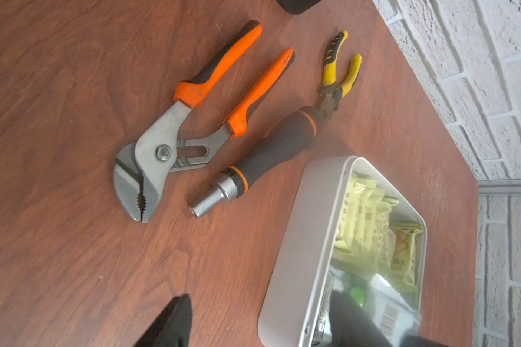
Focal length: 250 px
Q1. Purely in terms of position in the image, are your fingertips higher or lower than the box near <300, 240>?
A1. lower

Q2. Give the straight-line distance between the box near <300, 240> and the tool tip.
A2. 14.3 cm

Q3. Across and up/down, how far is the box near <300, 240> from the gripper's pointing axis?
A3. 3.4 cm to the right, then 8.1 cm down

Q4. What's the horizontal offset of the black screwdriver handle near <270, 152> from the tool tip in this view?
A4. 0.6 cm to the right

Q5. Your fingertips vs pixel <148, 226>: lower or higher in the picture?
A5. lower

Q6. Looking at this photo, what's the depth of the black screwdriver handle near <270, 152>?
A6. 21.6 cm

